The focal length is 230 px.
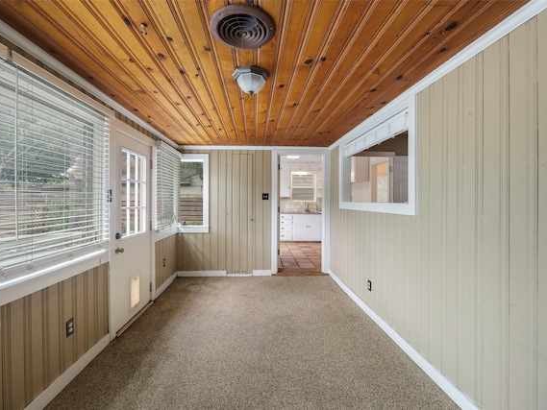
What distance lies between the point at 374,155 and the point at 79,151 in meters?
3.99

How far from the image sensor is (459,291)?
5.22 feet

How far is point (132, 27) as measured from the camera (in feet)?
3.91

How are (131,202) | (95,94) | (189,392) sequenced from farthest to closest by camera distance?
(131,202)
(95,94)
(189,392)

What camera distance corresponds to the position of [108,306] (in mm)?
2034

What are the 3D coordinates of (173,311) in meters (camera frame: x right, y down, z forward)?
(-1.21, 1.28, 2.67)

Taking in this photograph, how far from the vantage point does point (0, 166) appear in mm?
1135

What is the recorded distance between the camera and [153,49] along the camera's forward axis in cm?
137

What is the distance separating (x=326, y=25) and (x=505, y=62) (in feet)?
3.27

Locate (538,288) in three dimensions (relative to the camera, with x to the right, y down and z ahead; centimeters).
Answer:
(127, 40, 116)

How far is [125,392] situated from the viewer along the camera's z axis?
153 centimetres

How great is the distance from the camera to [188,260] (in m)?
3.90

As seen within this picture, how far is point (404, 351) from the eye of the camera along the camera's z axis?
2.10 metres

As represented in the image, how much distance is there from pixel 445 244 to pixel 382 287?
1008 millimetres

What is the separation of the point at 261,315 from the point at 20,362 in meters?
1.97

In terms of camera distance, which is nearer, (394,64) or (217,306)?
(394,64)

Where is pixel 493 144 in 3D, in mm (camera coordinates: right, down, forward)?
(1257, -348, 1376)

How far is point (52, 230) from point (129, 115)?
1.48 metres

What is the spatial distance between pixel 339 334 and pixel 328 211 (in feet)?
7.09

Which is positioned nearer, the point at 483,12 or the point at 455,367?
the point at 483,12

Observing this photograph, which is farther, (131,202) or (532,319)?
(131,202)

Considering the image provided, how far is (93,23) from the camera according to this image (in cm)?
115

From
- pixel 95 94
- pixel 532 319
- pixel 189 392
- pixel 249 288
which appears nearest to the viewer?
pixel 532 319
